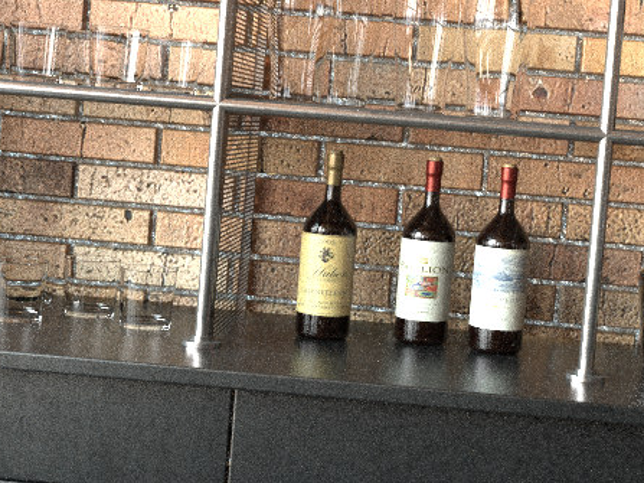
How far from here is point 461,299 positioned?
2226mm

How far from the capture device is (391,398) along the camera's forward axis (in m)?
1.72

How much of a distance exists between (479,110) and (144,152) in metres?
0.65

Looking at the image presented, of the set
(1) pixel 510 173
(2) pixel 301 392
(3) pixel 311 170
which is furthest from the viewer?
(3) pixel 311 170

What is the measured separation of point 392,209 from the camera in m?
2.22

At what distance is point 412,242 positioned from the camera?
202 centimetres

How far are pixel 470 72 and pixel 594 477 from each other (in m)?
0.62

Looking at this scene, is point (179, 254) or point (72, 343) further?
point (179, 254)

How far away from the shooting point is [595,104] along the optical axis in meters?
2.17

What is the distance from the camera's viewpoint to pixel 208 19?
2218mm

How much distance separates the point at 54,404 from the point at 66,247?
1.74 feet

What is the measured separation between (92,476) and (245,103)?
1.85 ft

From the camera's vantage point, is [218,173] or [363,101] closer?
[218,173]

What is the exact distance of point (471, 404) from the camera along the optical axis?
5.61 ft

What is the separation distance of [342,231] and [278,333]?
0.65 ft

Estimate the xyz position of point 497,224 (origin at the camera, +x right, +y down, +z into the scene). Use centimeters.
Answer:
(28, -3, 199)

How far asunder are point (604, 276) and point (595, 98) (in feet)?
1.01

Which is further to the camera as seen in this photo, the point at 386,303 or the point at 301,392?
the point at 386,303

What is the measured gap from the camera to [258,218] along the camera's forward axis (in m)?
2.25

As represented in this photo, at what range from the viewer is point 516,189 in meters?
2.19

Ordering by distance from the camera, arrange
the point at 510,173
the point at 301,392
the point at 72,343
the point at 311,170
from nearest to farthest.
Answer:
the point at 301,392
the point at 72,343
the point at 510,173
the point at 311,170

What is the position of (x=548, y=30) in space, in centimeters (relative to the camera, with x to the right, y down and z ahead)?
(39, -36, 218)

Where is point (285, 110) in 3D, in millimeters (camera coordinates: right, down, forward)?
(-52, -190, 1851)
